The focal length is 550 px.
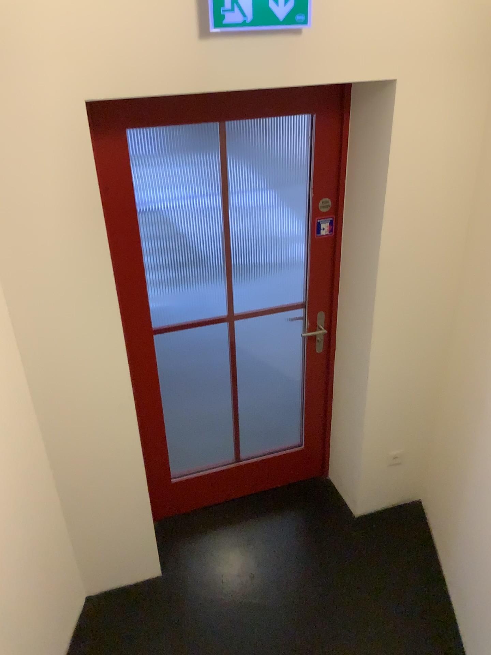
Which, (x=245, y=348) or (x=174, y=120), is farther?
(x=245, y=348)

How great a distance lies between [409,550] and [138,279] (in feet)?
6.07

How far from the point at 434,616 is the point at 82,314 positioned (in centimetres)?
198

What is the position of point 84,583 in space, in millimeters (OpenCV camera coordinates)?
(-718, 1179, 2455)

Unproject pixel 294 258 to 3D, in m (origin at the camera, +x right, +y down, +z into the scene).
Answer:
(0.32, -0.40, 3.51)

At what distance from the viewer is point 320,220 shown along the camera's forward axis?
2430 mm

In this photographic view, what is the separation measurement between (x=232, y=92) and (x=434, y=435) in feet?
5.91

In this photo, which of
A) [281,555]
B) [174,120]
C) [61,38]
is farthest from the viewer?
[281,555]

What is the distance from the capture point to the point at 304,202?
3141mm

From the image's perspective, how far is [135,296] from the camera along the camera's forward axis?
230 centimetres

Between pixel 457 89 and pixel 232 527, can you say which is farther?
pixel 232 527

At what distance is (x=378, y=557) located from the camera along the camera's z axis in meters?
2.65

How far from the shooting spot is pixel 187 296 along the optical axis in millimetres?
4348

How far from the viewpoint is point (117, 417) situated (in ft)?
6.98

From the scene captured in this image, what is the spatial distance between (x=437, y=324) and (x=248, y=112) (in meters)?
1.23

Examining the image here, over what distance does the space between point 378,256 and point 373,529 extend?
1.47m

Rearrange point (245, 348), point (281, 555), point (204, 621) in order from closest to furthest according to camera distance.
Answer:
point (204, 621)
point (281, 555)
point (245, 348)

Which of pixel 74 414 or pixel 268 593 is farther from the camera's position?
pixel 268 593

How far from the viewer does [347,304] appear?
8.27 feet

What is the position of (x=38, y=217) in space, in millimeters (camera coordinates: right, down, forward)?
(-639, -319, 1697)

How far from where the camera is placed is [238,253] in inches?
157

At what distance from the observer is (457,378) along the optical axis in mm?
2367

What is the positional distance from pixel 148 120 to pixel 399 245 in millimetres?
1067
